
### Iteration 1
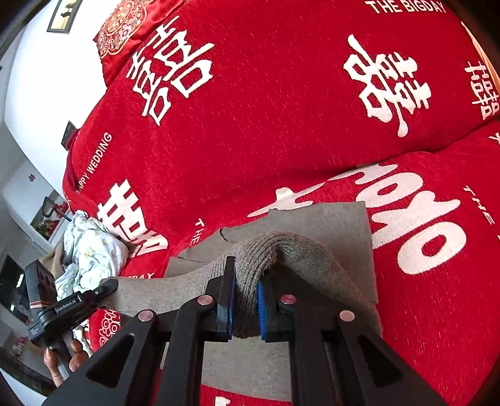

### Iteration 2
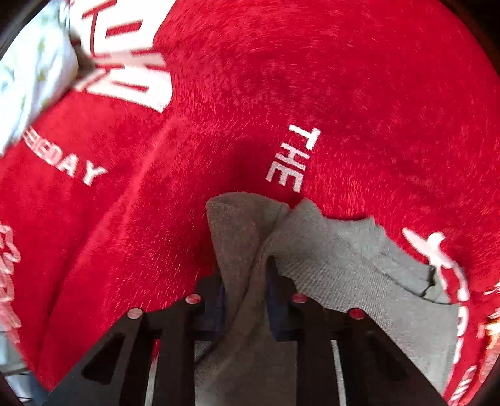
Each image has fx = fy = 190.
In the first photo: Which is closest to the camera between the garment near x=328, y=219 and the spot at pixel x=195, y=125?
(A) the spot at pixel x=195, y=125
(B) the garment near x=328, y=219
B
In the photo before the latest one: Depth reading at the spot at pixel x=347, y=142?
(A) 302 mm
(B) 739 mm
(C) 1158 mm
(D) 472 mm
A
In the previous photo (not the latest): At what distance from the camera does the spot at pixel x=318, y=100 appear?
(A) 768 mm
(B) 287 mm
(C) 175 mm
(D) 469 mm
B
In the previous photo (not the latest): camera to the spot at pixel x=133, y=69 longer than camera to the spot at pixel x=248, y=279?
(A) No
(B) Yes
B
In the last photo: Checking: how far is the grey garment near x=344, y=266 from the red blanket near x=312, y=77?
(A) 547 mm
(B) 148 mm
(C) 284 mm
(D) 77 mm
B
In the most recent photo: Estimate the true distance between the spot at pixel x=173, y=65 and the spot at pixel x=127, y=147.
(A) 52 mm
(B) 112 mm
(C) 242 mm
B
